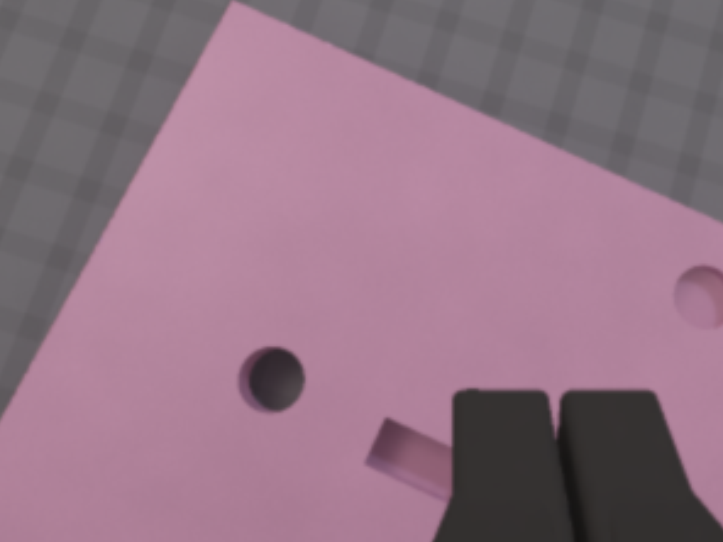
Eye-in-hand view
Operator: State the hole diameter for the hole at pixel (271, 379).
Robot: about 0.012 meters
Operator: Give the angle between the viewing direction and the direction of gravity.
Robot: about 9°
